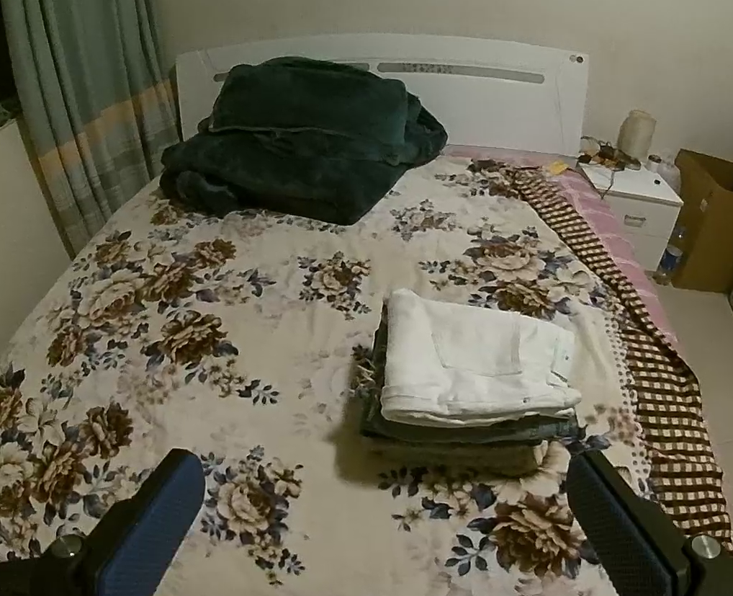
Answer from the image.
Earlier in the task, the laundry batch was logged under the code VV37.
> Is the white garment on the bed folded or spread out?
The white garment is folded.
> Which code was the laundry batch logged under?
The laundry batch was logged under the code VV37.
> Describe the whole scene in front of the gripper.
A bed with a white headboard is covered in a floral bedspread, with a dark green bundle of fabric near the headboard and a small stack of folded clothes closer to the camera. A curtain hangs on the left, and a white bedside cabinet and a cardboard box stand on the right. Two dark gripper fingers reach in from the bottom corners.
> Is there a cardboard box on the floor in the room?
Yes, there is.
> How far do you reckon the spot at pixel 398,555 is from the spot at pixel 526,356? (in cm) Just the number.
35.6
